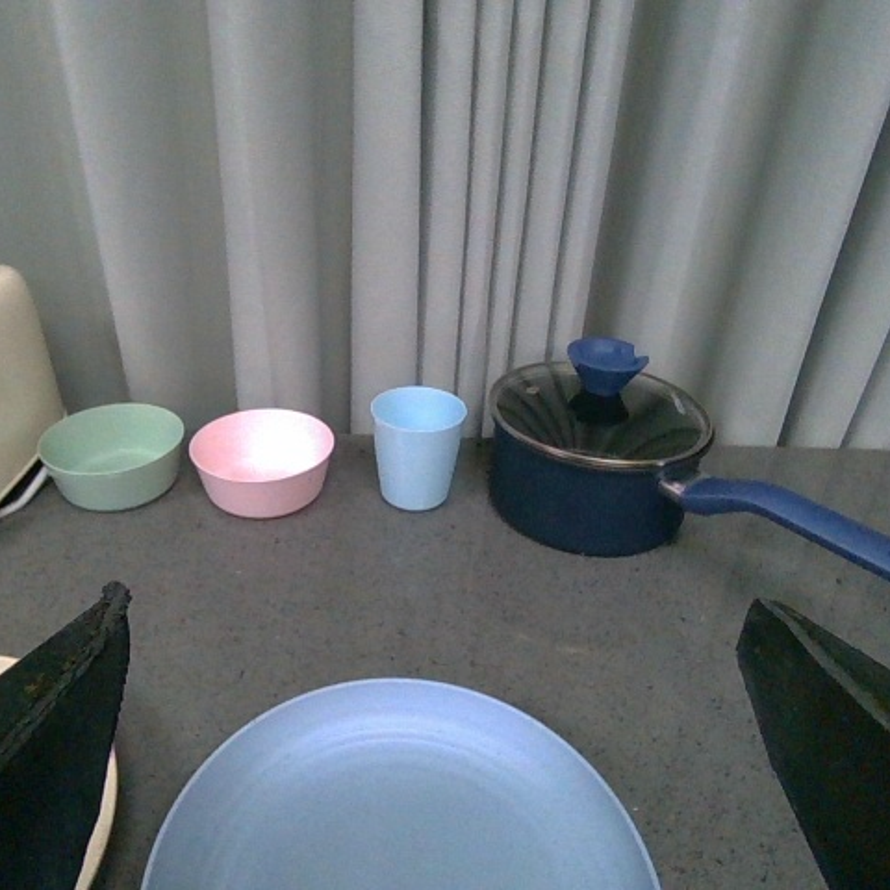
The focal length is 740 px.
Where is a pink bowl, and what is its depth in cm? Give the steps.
Location: (262, 458)
Edge pixels: (195, 463), (327, 463)
Span in pixels = 327 − 195 = 132 px
True span ≈ 11.2 cm
Distance from the camera = focal length × true span ÷ span in pixels = 740 × 11.2 ÷ 132 = 62.8 cm
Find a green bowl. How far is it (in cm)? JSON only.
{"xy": [110, 455], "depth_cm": 65.2}
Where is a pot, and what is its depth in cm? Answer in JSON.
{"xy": [603, 444], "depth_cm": 52.2}
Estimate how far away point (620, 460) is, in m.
0.50
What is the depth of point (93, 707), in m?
0.09
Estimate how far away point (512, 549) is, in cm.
55.7
